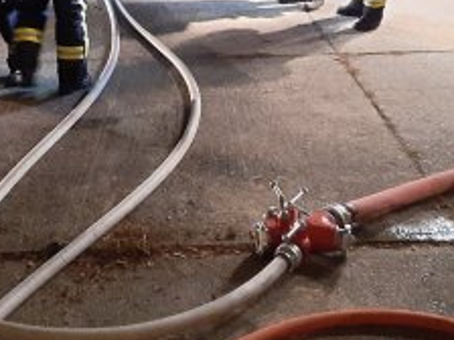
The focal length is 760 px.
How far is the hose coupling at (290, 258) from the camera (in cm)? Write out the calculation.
Edges: (279, 245), (300, 265)
Actual size ≈ 11.0 cm
Size in the image = sqrt((300 - 279)^2 + (265 - 245)^2) = 29 px
Distance = focal length * actual size / size in the image = 760 * 11.0 / 29 = 288.3 cm
